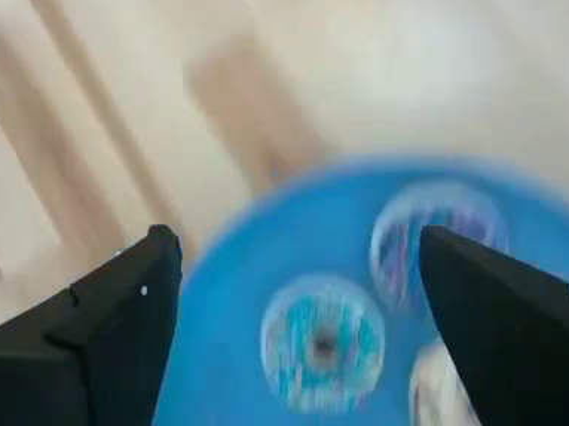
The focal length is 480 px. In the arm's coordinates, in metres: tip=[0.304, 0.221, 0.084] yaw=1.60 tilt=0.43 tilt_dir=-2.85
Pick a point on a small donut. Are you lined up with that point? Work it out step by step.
Small donut: pixel (321, 327)
Going straight down, the gripper lands at: (306, 219)
Gap right in the picture ≈ 0.006 m
Gap up in the picture ≈ -0.041 m
Picture right, in the arm's axes = (cos(yaw), sin(yaw)) = (cos(1.60), sin(1.60)) = (-0.029, 1.000)
Picture up, in the arm's axes = (-sin(yaw), cos(yaw)) = (-1.000, -0.029)
Move = gap right · picture right + gap up · picture up = 0.006 · (-0.029, 1.000) + (-0.041) · (-1.000, -0.029) = (0.041, 0.007) m
New position = tip + move = (0.304, 0.221) + (0.041, 0.007) = (0.345, 0.228) m
Length of the move = √(0.041² + 0.007²) = 0.042 m
Lined up (within 0.02 m)? 0.042 ≥ 0.02, so no
